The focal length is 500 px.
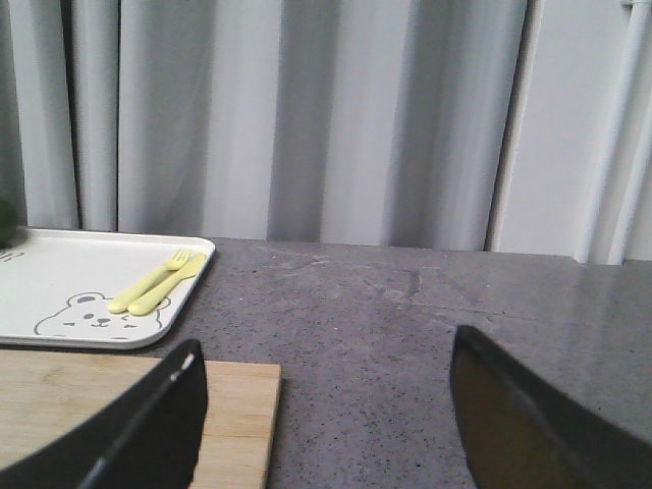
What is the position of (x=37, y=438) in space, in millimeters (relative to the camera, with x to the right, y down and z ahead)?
(-184, 132, 325)

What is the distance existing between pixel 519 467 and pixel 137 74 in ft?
2.313

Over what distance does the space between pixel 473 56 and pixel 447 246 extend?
0.271 m

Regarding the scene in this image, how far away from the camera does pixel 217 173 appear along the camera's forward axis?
768mm

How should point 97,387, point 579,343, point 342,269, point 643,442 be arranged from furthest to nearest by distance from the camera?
point 342,269, point 579,343, point 97,387, point 643,442

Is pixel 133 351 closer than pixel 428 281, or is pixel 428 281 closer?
pixel 133 351

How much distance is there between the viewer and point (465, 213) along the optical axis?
74.2 centimetres

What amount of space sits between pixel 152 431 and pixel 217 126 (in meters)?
0.701

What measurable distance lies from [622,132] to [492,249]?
0.745ft

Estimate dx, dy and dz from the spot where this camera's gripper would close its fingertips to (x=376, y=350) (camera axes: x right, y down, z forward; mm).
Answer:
(48, 80, 359)

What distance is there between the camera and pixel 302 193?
29.75 inches

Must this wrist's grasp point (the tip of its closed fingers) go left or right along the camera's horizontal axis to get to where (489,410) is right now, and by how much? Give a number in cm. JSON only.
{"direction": "right", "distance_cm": 2.7}

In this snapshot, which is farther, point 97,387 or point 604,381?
point 604,381

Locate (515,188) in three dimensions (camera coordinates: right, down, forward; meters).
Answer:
(0.273, -0.062, 0.711)

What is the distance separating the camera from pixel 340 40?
687 millimetres

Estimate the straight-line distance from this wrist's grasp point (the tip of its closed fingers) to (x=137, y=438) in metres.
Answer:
0.051

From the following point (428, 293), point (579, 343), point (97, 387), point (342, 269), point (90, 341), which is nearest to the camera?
point (97, 387)

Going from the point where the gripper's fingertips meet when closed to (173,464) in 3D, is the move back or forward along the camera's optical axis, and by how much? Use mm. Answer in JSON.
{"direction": "back", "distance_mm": 27}

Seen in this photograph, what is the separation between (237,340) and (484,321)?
263 mm

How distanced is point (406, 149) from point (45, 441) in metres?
0.555

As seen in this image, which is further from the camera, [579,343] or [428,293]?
[428,293]

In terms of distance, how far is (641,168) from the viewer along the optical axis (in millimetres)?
678

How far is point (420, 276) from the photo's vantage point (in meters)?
0.647

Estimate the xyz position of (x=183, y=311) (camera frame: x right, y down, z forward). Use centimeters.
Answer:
(-14.5, 8.2, 52.5)

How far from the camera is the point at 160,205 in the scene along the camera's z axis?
30.13 inches

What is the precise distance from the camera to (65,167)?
2.360 feet

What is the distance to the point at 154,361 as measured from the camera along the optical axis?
1.352 feet
